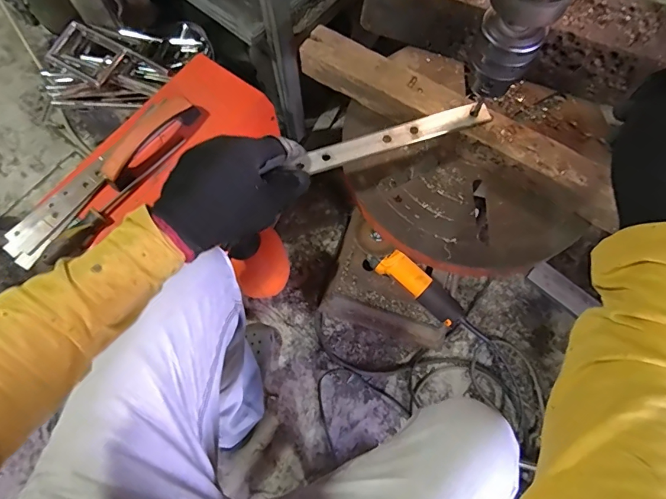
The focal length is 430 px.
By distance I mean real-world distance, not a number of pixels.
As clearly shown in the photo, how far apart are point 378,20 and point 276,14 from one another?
307 millimetres

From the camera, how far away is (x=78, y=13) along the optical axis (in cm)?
131.2

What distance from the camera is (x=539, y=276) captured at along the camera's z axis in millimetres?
881

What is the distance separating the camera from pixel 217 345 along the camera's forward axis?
0.557 m

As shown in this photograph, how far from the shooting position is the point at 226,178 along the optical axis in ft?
1.239

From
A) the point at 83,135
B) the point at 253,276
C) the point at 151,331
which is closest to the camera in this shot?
the point at 151,331

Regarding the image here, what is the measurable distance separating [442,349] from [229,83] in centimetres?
74.4

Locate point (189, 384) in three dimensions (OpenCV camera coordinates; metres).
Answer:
(-0.172, 0.162, 0.515)

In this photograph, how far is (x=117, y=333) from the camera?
1.233 feet

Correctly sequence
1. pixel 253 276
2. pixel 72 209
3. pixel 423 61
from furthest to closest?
pixel 253 276
pixel 72 209
pixel 423 61

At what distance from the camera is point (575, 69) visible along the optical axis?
50.0cm

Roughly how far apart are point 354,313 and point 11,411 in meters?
0.746

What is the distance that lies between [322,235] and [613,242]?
2.741 ft

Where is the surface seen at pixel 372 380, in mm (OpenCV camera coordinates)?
(93, 305, 1001)

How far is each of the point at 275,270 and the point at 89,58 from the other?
71.4cm

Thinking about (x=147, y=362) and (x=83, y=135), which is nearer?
(x=147, y=362)

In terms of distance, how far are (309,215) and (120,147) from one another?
51.9 centimetres

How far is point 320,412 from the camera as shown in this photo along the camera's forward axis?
3.214ft

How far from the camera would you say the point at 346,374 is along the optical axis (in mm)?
1003

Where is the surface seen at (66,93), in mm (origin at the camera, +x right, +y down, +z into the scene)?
(-633, -371, 1022)

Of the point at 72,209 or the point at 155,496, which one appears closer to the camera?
the point at 155,496

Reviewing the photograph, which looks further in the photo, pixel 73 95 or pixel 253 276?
pixel 73 95

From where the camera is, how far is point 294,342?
3.384 ft
